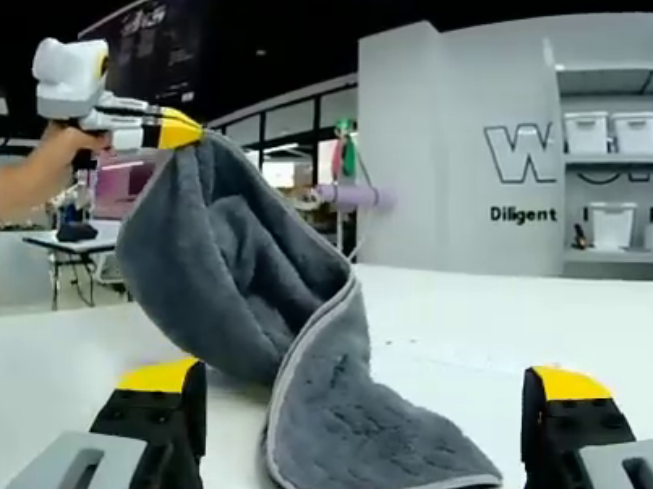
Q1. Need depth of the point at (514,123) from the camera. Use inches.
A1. 86.6 inches from the camera.

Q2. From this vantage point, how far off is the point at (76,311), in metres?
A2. 0.508 metres.

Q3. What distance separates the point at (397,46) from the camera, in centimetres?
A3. About 258.2 centimetres from the camera.

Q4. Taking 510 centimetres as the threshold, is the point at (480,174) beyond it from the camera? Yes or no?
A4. No.

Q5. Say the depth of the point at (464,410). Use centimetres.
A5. That's 26.9 centimetres.

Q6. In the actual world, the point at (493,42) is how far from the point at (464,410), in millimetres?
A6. It's about 2887 millimetres.

